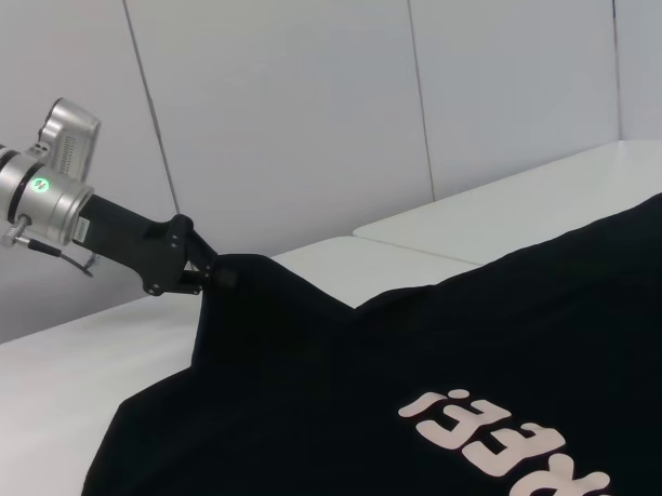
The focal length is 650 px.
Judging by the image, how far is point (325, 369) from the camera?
498 mm

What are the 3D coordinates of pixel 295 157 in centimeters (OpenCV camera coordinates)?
(-4.9, -12.6, 90.7)

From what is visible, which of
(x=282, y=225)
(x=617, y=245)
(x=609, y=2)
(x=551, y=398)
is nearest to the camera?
(x=551, y=398)

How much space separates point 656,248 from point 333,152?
17.84 inches

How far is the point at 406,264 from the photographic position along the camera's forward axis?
727 mm

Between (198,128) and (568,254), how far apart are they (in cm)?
47.6

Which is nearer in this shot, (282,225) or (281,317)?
(281,317)

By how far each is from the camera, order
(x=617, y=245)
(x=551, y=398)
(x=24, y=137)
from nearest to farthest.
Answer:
(x=551, y=398) → (x=617, y=245) → (x=24, y=137)

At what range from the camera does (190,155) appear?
844 mm

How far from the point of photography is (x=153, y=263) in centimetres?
58.6

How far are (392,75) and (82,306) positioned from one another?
0.525 meters

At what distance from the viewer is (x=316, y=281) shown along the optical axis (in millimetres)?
724

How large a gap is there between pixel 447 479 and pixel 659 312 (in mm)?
246

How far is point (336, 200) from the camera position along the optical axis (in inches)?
37.33

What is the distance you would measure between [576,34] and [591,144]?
18.8 centimetres

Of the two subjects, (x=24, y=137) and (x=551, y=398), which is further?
(x=24, y=137)

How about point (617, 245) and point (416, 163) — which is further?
point (416, 163)

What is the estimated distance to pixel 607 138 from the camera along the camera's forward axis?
1144mm

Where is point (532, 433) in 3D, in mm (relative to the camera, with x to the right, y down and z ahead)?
(114, 105, 373)

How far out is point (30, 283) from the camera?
0.787m

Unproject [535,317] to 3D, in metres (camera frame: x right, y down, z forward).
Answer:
(0.164, 0.055, 0.525)

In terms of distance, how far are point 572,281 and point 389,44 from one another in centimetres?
49.5

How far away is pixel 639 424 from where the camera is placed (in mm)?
365
